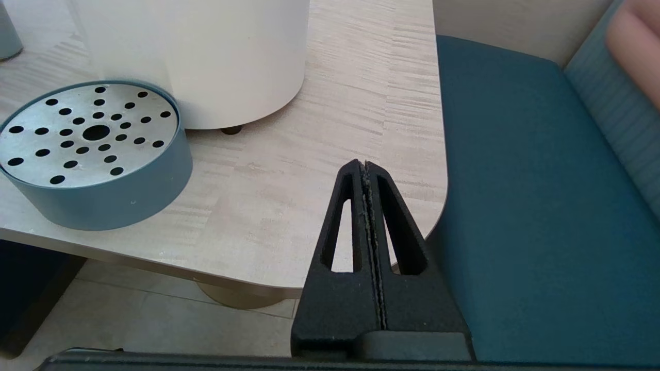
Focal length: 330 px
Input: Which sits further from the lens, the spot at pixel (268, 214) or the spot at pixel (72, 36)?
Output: The spot at pixel (72, 36).
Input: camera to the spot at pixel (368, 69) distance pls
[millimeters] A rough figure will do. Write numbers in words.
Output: Four hundred thirty-five millimetres.
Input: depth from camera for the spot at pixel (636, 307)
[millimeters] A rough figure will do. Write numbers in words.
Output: Five hundred forty-three millimetres.
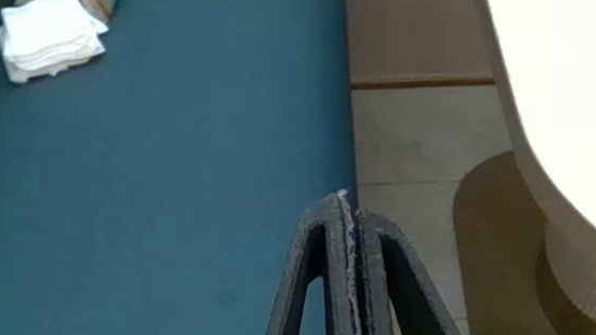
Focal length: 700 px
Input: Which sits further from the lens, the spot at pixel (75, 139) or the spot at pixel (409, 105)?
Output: The spot at pixel (409, 105).
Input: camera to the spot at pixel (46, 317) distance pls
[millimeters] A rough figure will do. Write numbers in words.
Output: Six hundred sixty-seven millimetres.
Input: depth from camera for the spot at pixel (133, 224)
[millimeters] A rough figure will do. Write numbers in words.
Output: Seven hundred sixty millimetres.
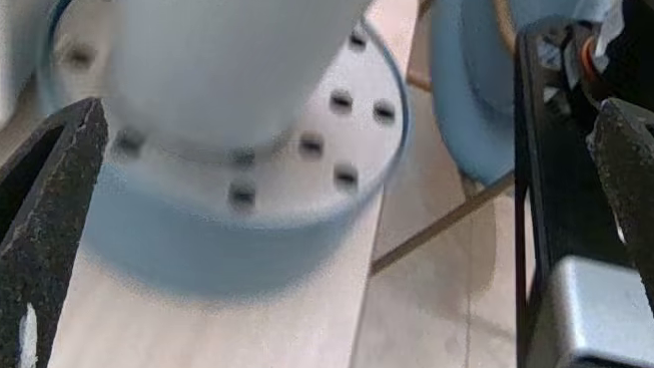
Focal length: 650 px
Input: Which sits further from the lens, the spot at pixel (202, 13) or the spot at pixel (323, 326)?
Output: The spot at pixel (323, 326).
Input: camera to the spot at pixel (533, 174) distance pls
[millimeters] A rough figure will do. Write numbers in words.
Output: Three hundred ninety-nine millimetres.
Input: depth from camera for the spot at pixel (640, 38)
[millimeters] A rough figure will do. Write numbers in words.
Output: Three hundred eighty-seven millimetres.
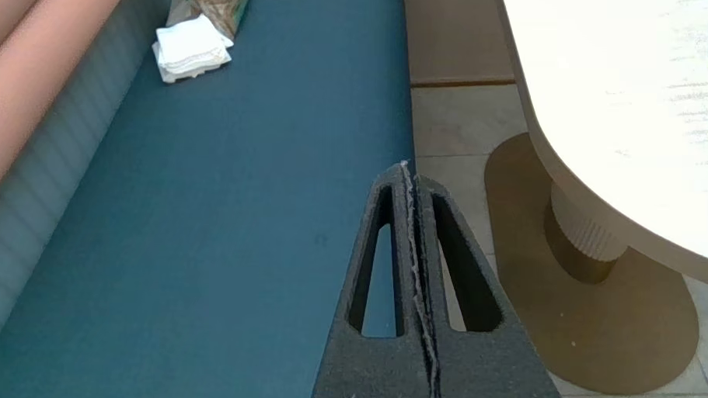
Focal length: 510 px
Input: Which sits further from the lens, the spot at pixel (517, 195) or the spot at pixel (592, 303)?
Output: The spot at pixel (517, 195).
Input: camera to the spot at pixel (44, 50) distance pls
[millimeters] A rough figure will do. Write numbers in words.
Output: Seven hundred seven millimetres.
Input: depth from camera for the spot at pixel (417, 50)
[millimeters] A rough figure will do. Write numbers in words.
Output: One thousand six hundred forty-five millimetres.
